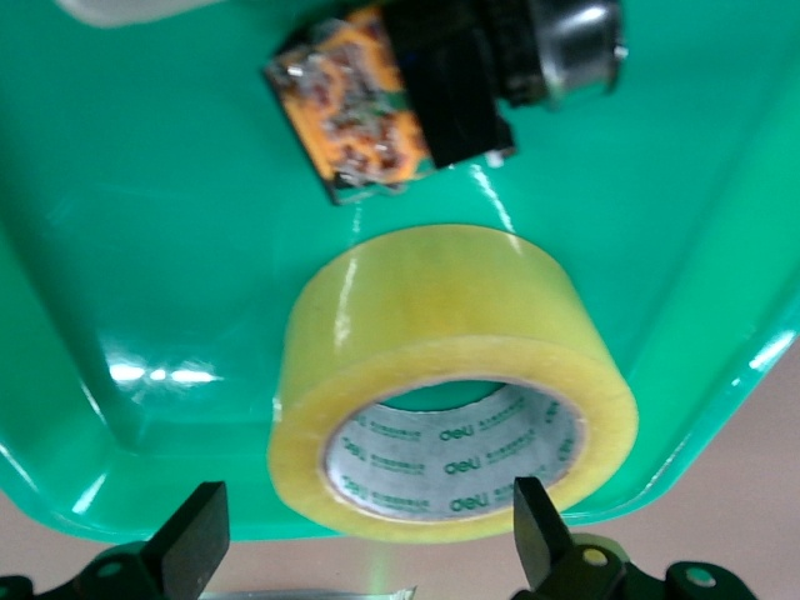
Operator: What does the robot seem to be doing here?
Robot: Reaching for a roll of tape
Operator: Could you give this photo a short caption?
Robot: A roll of yellowish tape sits in a green tray in front of a gripper.
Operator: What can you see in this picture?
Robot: Two black gripper fingers point toward a shiny green tray holding a roll of clear yellowish tape and a black object with an orange patterned part.
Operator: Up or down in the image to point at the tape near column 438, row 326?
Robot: up
